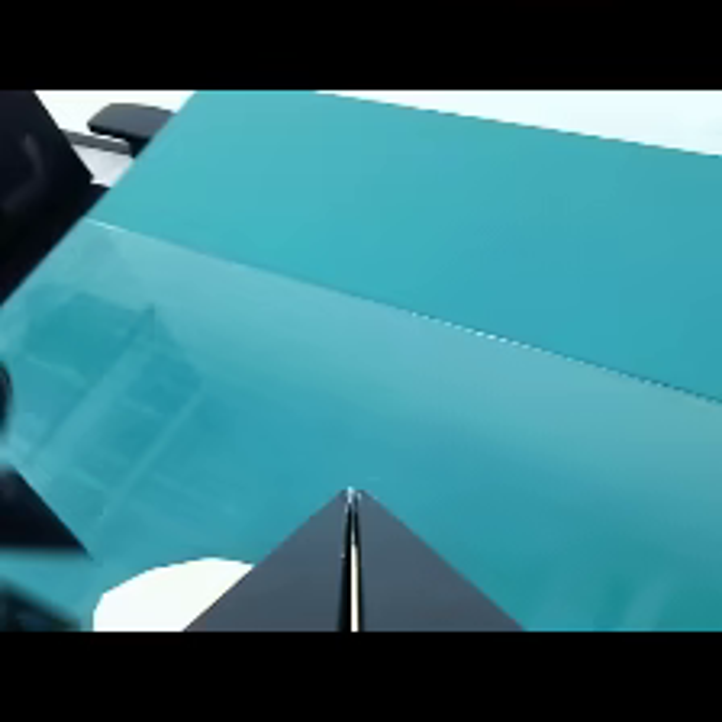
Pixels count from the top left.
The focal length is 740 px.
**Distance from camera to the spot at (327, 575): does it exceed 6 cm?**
yes

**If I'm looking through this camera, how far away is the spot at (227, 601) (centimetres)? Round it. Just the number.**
11

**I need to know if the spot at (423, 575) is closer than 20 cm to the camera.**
yes

